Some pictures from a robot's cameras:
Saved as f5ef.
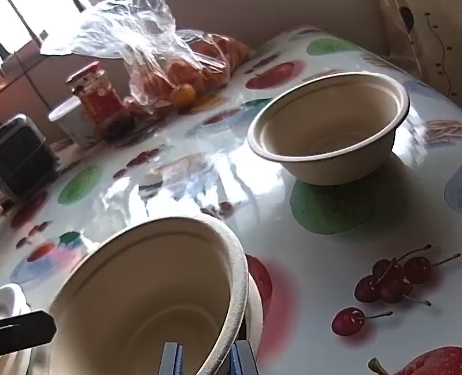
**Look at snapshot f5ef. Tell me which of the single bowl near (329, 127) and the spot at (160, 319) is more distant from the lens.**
the single bowl near (329, 127)

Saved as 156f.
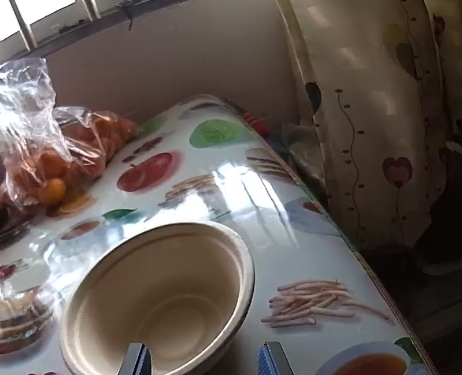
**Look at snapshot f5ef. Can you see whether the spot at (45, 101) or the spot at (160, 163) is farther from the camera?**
the spot at (45, 101)

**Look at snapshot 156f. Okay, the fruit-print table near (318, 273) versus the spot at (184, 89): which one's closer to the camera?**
the fruit-print table near (318, 273)

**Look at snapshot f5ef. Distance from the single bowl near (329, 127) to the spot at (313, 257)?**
roughly 138mm

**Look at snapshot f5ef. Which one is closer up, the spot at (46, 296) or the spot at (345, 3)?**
the spot at (46, 296)

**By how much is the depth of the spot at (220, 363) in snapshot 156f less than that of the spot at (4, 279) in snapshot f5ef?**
177mm

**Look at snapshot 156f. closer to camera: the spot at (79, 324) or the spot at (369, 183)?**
the spot at (79, 324)

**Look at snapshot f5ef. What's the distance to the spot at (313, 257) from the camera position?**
roughly 224mm

